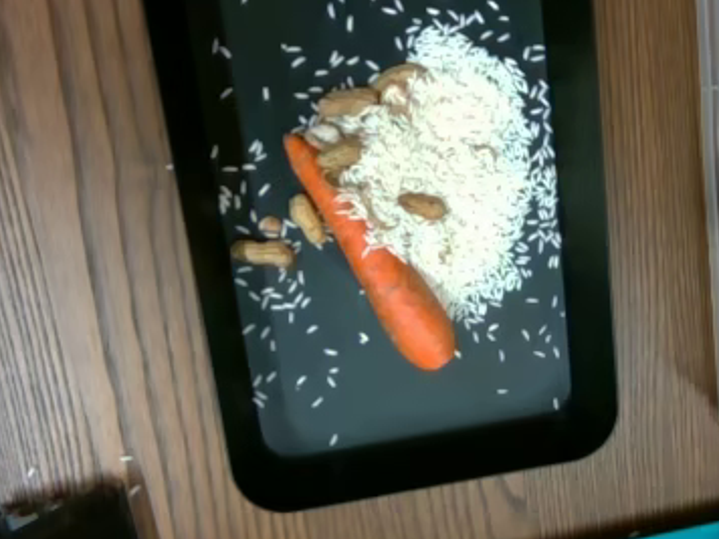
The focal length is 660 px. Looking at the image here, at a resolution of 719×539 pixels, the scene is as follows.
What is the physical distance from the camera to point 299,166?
0.307 m

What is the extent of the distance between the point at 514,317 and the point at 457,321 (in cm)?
3.0

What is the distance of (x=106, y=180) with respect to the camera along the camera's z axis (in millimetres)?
318

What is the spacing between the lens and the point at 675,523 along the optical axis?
360mm

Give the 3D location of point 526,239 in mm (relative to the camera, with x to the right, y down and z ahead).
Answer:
(85, -15, 328)

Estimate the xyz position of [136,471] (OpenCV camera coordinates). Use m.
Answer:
(-0.110, 0.101, 0.339)

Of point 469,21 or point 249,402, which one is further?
point 249,402

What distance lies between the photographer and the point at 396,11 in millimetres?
310

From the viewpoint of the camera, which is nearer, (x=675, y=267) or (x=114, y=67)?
(x=114, y=67)

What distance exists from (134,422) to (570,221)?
240 mm

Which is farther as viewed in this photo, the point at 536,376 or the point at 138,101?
the point at 536,376

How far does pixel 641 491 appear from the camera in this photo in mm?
355

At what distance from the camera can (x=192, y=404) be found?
1.100 ft

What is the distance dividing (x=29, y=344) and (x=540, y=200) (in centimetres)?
25.5

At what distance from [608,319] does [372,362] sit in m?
0.127

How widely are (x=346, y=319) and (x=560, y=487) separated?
0.155m

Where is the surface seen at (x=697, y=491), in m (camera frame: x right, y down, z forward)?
(0.198, 0.131, 0.357)

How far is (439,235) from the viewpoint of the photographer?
0.314 m

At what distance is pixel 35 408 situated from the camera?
33.2cm

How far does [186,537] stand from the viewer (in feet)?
1.135

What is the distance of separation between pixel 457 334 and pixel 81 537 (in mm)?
262
